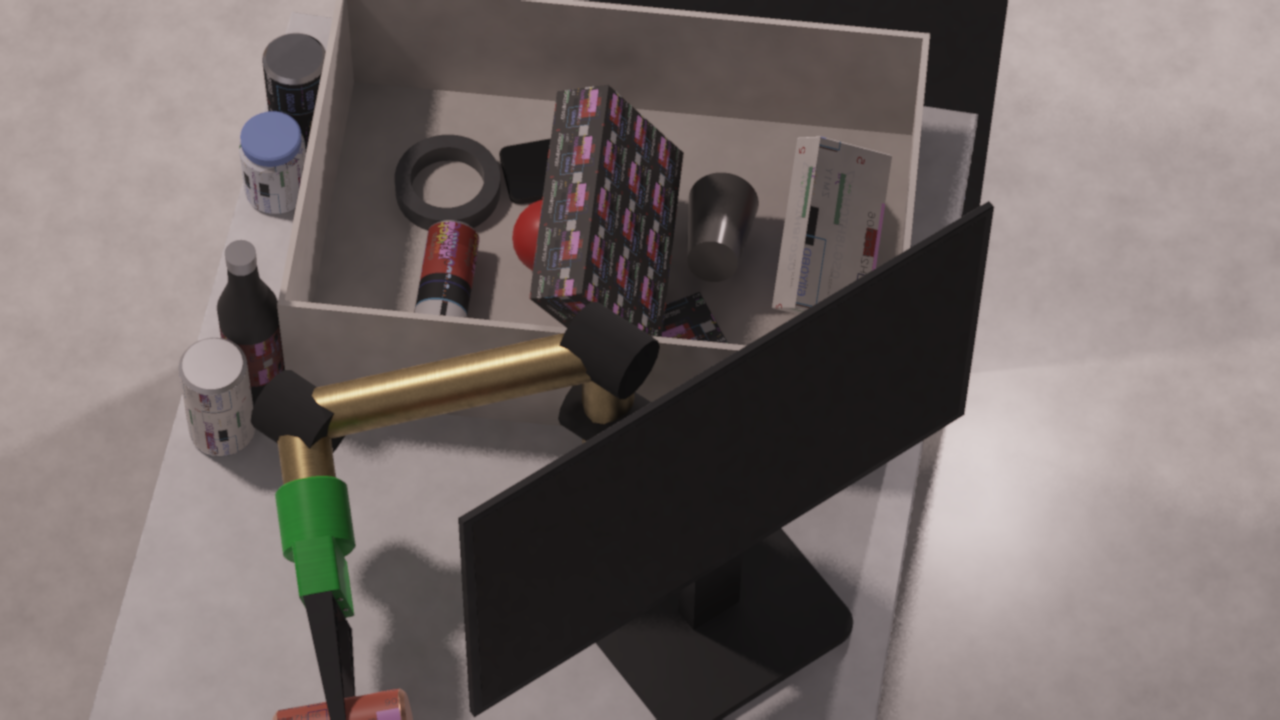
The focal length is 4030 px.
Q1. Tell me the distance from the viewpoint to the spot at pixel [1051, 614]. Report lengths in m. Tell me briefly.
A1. 4.89 meters, roughly.

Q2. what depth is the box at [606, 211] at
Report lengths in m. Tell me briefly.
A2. Roughly 3.92 meters.

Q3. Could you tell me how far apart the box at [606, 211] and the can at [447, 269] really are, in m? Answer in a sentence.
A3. I'd say 0.21 meters.

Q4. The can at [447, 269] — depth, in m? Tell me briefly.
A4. Approximately 4.04 meters.

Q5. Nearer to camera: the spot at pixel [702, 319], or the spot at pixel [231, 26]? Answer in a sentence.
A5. That's the spot at pixel [702, 319].

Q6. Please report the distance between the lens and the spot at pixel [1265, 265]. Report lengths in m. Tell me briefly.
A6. Around 5.17 meters.

